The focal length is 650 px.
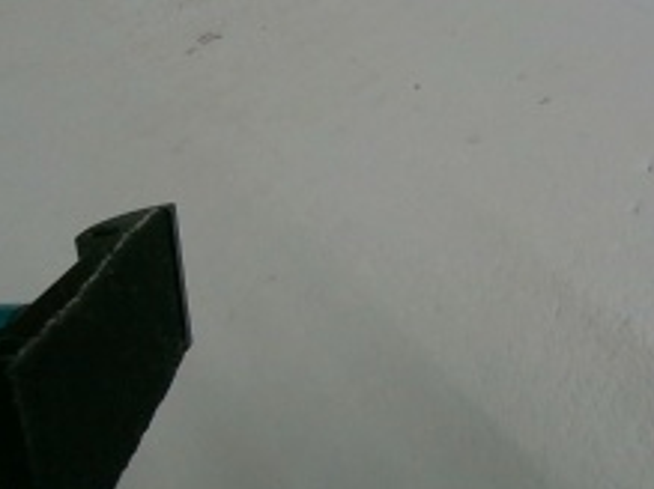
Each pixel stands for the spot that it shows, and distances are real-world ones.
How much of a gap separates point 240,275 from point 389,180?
54mm

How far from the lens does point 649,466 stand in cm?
13.9

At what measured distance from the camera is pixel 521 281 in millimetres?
171

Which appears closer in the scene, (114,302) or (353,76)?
(114,302)

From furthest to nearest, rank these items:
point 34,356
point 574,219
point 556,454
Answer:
1. point 574,219
2. point 556,454
3. point 34,356

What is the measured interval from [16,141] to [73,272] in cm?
15.8

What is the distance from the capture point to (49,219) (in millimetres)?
196

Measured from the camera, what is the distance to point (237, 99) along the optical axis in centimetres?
22.4

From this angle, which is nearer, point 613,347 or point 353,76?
point 613,347

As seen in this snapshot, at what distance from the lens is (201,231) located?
0.622ft

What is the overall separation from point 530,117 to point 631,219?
1.96 inches

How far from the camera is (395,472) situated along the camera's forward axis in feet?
0.471

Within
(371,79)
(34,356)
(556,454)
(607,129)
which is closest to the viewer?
(34,356)

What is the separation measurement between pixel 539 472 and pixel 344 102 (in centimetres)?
13.3

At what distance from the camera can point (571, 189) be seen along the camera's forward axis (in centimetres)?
19.1

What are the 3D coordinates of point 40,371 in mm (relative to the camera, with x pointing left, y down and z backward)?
(28, 12, -67)

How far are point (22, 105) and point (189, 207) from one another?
0.080 m

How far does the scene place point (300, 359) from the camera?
0.162 m

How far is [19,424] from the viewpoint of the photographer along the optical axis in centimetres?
6.4

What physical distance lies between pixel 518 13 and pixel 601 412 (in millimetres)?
166

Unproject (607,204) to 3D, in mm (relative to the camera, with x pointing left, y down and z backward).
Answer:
(-84, -12, -186)

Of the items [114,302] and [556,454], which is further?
[556,454]

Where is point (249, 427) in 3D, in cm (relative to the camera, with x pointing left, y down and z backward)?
(1.7, 4.2, -15.3)
